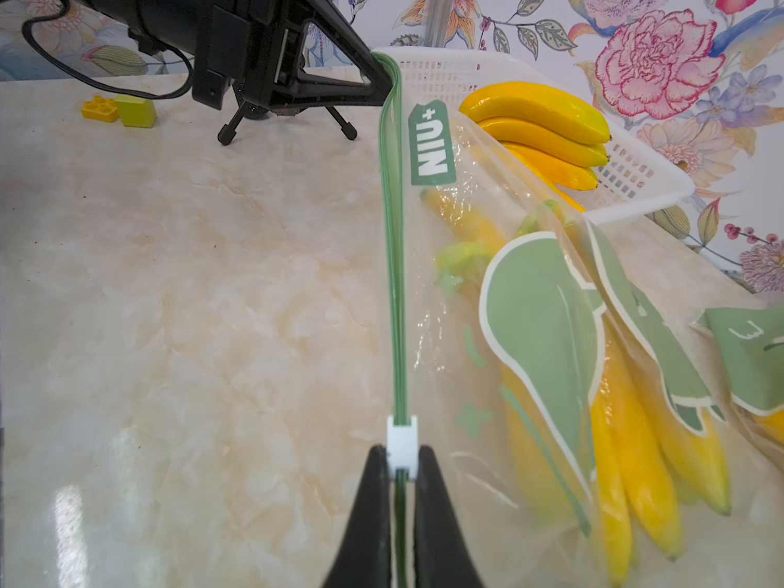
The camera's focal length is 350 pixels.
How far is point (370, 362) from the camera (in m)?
0.292
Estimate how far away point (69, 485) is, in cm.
20.5
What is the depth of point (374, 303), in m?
0.331
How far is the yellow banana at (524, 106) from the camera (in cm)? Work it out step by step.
True size ≈ 16.4 cm
Edge pixels: (469, 95), (606, 123)
Size in pixels = √((606 - 469)² + (123 - 95)²) = 140 px
Depth = focal length × true size / size in pixels = 350 × 16.4 / 140 = 41.0 cm
